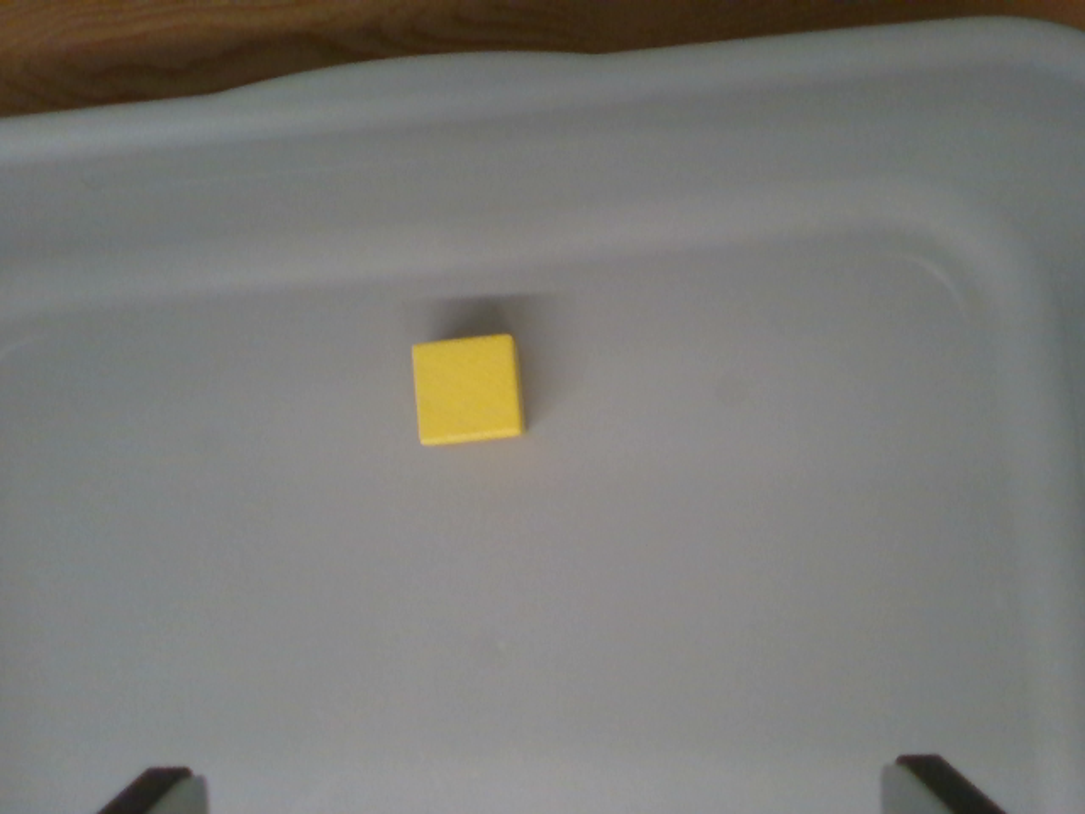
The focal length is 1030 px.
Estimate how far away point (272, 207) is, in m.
0.448
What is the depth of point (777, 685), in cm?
47.6
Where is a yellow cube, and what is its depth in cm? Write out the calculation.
Pixel: (465, 377)
Edges: (416, 395), (517, 384)
Span in pixels = √((517 - 416)² + (395 - 384)²) = 102 px
Physical span ≈ 4.3 cm
Depth = focal length × physical span / span in pixels = 1030 × 4.3 / 102 = 43.4 cm
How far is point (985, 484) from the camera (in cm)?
47.7
